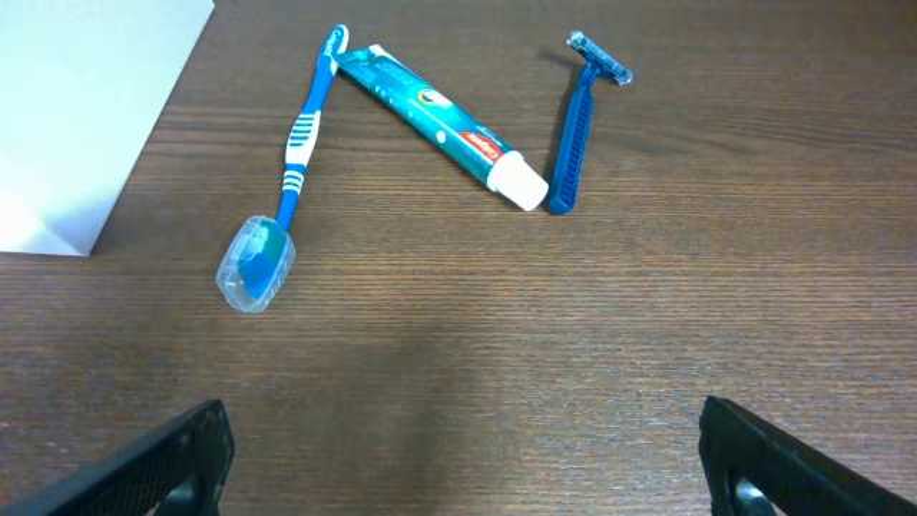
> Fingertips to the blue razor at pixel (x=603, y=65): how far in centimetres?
Close to 24.3cm.
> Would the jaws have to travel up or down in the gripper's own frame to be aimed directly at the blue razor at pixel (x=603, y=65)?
The gripper should go up.
